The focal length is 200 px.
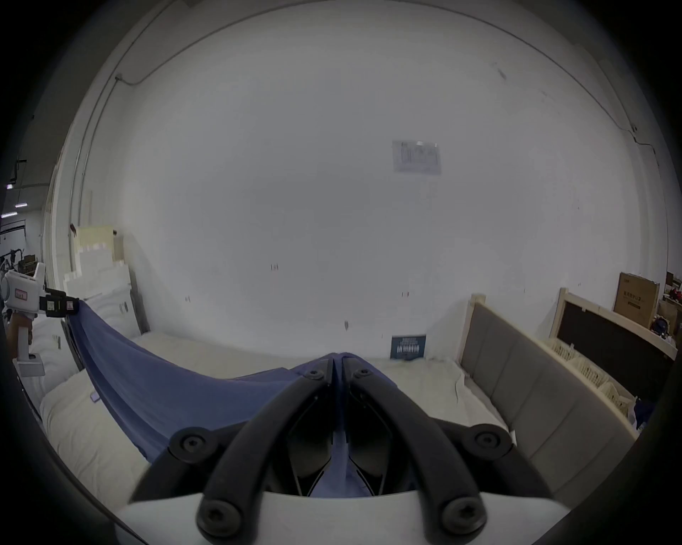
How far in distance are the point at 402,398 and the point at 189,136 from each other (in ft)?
4.99

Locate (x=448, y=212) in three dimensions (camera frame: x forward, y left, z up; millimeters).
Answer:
(818, -490, 281)

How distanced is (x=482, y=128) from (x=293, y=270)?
4.076 ft

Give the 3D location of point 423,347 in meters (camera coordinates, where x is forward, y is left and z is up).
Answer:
(0.939, -0.423, -0.385)

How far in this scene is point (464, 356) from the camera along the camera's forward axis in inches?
30.50

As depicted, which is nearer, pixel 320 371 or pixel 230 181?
pixel 320 371

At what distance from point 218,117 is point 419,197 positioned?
1204 millimetres

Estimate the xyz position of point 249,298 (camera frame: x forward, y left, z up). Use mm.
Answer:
(969, 475, -130)

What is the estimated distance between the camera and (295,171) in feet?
2.75

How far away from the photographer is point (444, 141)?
75.2 centimetres

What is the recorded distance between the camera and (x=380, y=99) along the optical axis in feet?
2.41

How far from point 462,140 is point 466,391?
1.12m

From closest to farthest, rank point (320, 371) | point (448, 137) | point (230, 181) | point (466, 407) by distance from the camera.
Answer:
point (320, 371)
point (466, 407)
point (448, 137)
point (230, 181)

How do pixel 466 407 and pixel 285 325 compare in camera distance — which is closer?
pixel 466 407

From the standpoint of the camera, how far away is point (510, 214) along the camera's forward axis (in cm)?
78.1

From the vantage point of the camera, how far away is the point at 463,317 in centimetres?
89.9

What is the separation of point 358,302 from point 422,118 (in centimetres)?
95.6

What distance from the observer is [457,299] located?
88.7cm

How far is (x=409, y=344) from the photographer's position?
942 millimetres

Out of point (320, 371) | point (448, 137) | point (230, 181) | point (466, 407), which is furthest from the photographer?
point (230, 181)

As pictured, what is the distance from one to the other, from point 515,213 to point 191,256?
71.01 inches

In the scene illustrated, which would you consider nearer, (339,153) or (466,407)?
(466,407)

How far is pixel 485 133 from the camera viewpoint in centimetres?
71.3
